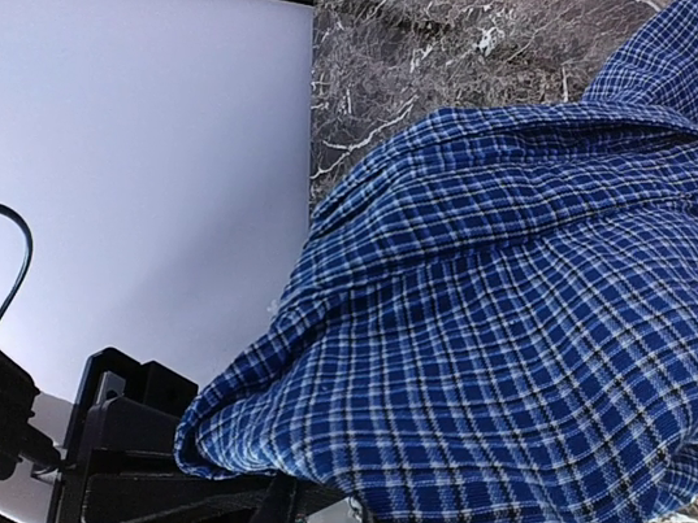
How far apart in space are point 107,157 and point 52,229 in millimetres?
137

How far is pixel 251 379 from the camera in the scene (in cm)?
11.3

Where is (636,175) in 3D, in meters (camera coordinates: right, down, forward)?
(0.105, -0.030, 0.137)

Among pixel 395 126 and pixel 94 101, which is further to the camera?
pixel 94 101

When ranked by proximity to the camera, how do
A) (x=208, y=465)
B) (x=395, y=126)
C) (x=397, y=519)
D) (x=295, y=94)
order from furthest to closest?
1. (x=295, y=94)
2. (x=395, y=126)
3. (x=208, y=465)
4. (x=397, y=519)

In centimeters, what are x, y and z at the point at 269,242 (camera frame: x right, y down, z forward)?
(-13.0, -3.2, 72.1)

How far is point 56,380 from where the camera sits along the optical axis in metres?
0.571

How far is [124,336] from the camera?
0.623 m

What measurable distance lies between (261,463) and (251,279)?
25.14 inches

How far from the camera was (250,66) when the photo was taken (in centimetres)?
68.1

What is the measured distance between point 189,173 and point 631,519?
685 millimetres

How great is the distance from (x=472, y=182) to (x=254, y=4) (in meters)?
0.716

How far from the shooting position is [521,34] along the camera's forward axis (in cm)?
33.2

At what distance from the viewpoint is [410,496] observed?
7.4 centimetres

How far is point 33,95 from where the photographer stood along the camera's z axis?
52.4cm

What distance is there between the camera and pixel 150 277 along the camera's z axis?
63.6 cm

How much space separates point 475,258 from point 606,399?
5.4cm

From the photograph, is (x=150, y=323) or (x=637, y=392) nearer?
(x=637, y=392)

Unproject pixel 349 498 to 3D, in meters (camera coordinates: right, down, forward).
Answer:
(0.000, 0.044, 0.074)

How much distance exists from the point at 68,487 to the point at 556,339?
0.154 m

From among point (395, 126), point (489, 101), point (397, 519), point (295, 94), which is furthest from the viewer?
point (295, 94)

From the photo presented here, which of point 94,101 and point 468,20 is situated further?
point 94,101

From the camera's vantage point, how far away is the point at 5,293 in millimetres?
530
